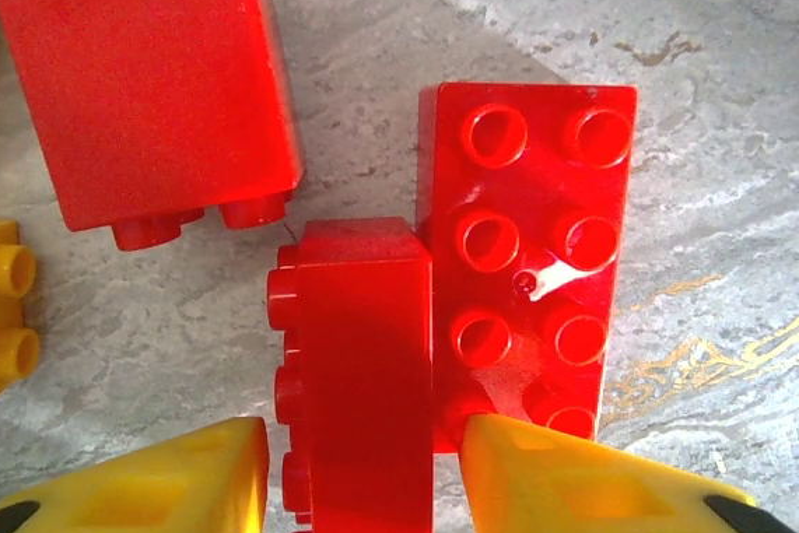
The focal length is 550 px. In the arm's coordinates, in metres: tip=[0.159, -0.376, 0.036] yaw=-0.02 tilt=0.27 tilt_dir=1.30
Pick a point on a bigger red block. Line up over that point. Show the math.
Bigger red block: pixel (135, 56)
Going straight down, the gripper lands at: (365, 445)
Error right in the image ≈ -0.030 m
Error up in the image ≈ 0.061 m
Image right, in the arm's axes = (cos(yaw), sin(yaw)) = (cos(-0.02), sin(-0.02)) = (1.000, -0.020)
Image up, in the arm's axes = (-sin(yaw), cos(yaw)) = (0.020, 1.000)
Move = error right · image right + error up · image up = -0.030 · (1.000, -0.020) + 0.061 · (0.020, 1.000) = (-0.029, 0.062) m
Target = tip + move = (0.159, -0.376) + (-0.029, 0.062) = (0.130, -0.314) m
Distance to move = √((-0.029)² + 0.062²) = 0.068 m
Lined up to begin with (within 0.02 m)? 0.068 ≥ 0.02, so no
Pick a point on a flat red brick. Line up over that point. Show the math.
Flat red brick: pixel (533, 252)
Going straight down, the gripper lands at: (365, 445)
Error right in the image ≈ 0.027 m
Error up in the image ≈ 0.032 m
Image right, in the arm's axes = (cos(yaw), sin(yaw)) = (cos(-0.02), sin(-0.02)) = (1.000, -0.020)
Image up, in the arm's axes = (-sin(yaw), cos(yaw)) = (0.020, 1.000)
Move = error right · image right + error up · image up = 0.027 · (1.000, -0.020) + 0.032 · (0.020, 1.000) = (0.028, 0.031) m
Target = tip + move = (0.159, -0.376) + (0.028, 0.031) = (0.187, -0.345) m
Distance to move = √(0.028² + 0.031²) = 0.042 m
Lined up to begin with (within 0.02 m)? 0.042 ≥ 0.02, so no
